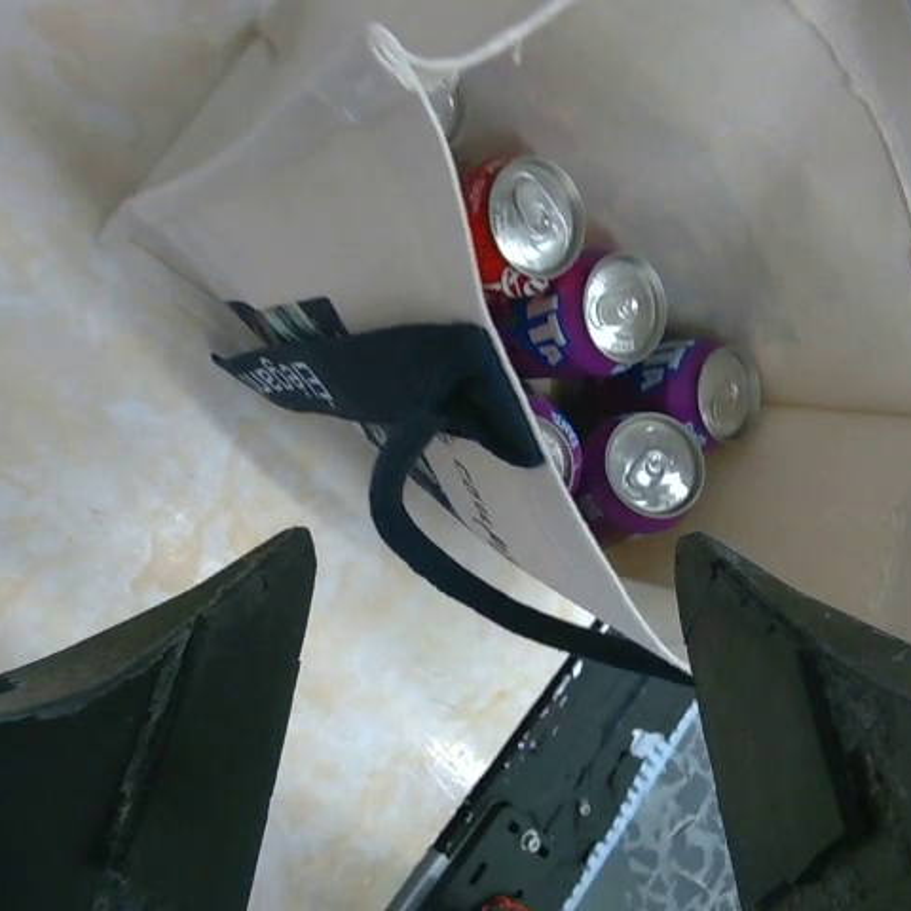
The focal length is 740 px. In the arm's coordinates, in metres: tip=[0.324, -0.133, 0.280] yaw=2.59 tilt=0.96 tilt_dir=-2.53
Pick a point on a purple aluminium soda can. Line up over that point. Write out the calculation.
Purple aluminium soda can: pixel (699, 380)
Where the gripper would land: (245, 485)
Error right in the image ≈ 0.217 m
Error up in the image ≈ 0.055 m
Image right, in the arm's axes = (cos(yaw), sin(yaw)) = (cos(2.59), sin(2.59)) = (-0.852, 0.524)
Image up, in the arm's axes = (-sin(yaw), cos(yaw)) = (-0.524, -0.852)
Move = error right × image right + error up × image up = 0.217 × (-0.852, 0.524) + 0.055 × (-0.524, -0.852) = (-0.214, 0.067) m
Target = tip + move = (0.324, -0.133) + (-0.214, 0.067) = (0.110, -0.066) m
Distance to move = √((-0.214)² + 0.067²) = 0.224 m
Lined up before the move (within 0.02 m)? 0.224 ≥ 0.02, so no
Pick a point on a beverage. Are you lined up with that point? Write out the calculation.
Beverage: pixel (522, 200)
Where the gripper would land: (245, 485)
Error right in the image ≈ 0.099 m
Error up in the image ≈ 0.130 m
Image right, in the arm's axes = (cos(yaw), sin(yaw)) = (cos(2.59), sin(2.59)) = (-0.852, 0.524)
Image up, in the arm's axes = (-sin(yaw), cos(yaw)) = (-0.524, -0.852)
Move = error right × image right + error up × image up = 0.099 × (-0.852, 0.524) + 0.130 × (-0.524, -0.852) = (-0.152, -0.059) m
Target = tip + move = (0.324, -0.133) + (-0.152, -0.059) = (0.172, -0.192) m
Distance to move = √((-0.152)² + (-0.059)²) = 0.163 m
Lined up (within 0.02 m)? 0.163 ≥ 0.02, so no
